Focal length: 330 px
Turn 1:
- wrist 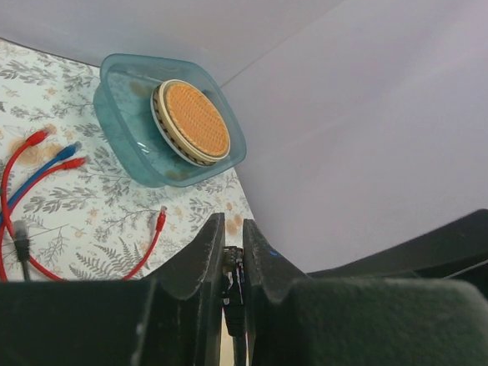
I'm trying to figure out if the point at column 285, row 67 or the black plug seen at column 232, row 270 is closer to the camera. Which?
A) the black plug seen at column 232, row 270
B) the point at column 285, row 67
A) the black plug seen at column 232, row 270
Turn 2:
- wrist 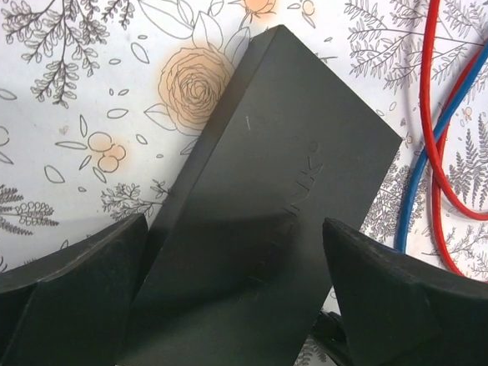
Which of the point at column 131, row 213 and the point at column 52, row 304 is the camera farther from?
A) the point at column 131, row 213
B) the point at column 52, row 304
A) the point at column 131, row 213
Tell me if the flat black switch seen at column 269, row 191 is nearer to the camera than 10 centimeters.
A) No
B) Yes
A) No
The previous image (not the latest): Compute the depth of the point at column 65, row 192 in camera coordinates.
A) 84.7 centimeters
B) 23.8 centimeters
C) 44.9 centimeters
C) 44.9 centimeters
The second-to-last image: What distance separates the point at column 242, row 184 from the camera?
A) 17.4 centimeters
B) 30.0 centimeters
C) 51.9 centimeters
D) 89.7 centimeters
D) 89.7 centimeters
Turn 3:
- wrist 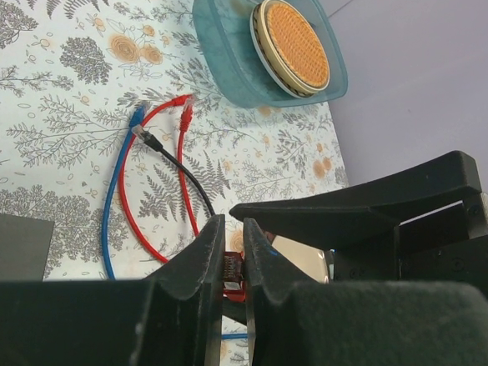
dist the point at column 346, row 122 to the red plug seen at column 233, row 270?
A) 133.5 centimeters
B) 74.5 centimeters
B) 74.5 centimeters
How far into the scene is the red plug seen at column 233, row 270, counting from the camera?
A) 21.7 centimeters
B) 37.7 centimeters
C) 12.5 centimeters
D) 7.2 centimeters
C) 12.5 centimeters
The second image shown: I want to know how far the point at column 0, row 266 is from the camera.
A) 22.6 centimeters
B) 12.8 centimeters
B) 12.8 centimeters
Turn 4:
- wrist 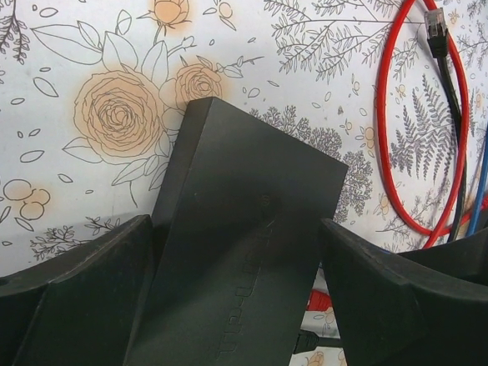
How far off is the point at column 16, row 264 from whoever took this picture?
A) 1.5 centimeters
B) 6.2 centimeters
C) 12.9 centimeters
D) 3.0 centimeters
C) 12.9 centimeters
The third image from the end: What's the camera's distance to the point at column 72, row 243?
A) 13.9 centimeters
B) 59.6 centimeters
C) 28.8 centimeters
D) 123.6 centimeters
A) 13.9 centimeters
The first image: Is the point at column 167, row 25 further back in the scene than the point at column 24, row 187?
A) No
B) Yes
B) Yes
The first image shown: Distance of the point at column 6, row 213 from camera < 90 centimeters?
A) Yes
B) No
A) Yes
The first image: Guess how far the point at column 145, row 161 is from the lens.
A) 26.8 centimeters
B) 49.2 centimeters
B) 49.2 centimeters
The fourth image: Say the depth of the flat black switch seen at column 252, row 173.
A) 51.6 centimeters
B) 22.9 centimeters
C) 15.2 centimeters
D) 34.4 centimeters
C) 15.2 centimeters
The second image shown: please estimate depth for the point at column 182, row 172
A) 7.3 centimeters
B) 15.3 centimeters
B) 15.3 centimeters
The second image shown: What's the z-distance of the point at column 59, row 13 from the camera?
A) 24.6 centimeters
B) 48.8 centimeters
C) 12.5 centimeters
C) 12.5 centimeters
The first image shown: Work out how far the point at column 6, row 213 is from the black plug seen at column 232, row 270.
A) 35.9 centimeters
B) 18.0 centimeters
A) 35.9 centimeters
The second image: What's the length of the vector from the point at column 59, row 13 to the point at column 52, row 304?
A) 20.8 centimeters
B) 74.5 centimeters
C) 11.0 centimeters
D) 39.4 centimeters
C) 11.0 centimeters
